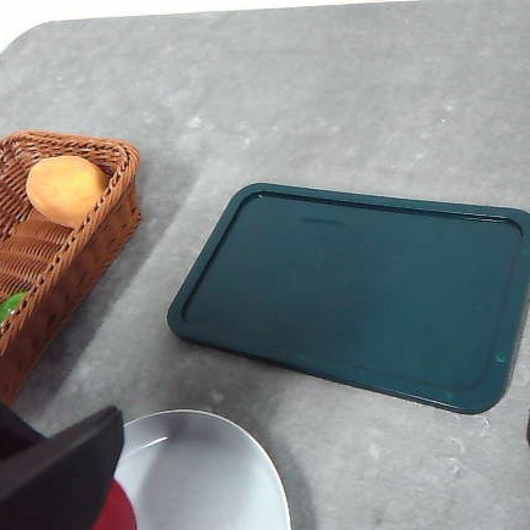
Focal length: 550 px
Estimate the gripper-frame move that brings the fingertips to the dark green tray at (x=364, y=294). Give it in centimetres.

right 3.0, down 8.0, forward 28.0

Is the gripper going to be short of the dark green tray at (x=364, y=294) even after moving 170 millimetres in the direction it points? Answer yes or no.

yes

